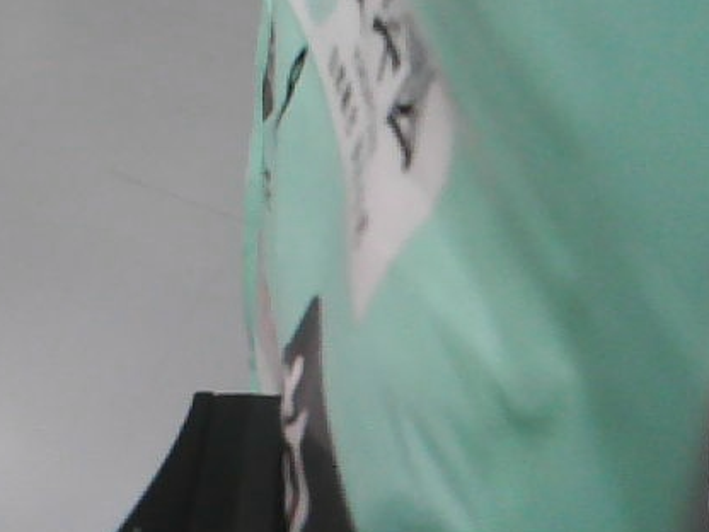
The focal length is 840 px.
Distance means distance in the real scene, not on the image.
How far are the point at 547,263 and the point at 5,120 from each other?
5.252 feet

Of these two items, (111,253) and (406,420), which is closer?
(406,420)

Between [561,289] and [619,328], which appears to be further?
[619,328]

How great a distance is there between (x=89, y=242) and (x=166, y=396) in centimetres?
32.1

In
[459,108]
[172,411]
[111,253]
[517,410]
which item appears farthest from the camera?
[111,253]

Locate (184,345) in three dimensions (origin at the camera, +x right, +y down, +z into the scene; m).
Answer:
(-0.254, 0.120, 1.280)

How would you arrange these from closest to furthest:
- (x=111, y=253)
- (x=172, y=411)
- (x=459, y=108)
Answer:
1. (x=459, y=108)
2. (x=172, y=411)
3. (x=111, y=253)

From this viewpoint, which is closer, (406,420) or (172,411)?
(406,420)

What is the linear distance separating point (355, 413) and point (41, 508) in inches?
44.16

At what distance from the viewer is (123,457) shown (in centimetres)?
116.1

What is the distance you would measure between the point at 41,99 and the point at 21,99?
37 mm

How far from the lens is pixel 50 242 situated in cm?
137.5

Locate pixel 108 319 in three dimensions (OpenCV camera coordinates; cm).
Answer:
(-37.5, 8.2, 129.5)

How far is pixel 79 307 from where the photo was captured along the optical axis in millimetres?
1302

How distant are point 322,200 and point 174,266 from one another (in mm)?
1264

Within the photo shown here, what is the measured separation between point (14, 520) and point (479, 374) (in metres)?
1.138

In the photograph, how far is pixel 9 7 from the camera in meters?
1.734

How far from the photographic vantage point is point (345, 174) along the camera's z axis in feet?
0.435

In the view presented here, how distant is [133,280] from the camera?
134.4 centimetres

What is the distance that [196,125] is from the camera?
1.579 m

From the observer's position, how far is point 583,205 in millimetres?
122

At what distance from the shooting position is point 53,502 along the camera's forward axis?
1.116m

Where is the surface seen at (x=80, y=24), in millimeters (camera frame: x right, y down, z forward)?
(-562, -498, 1723)
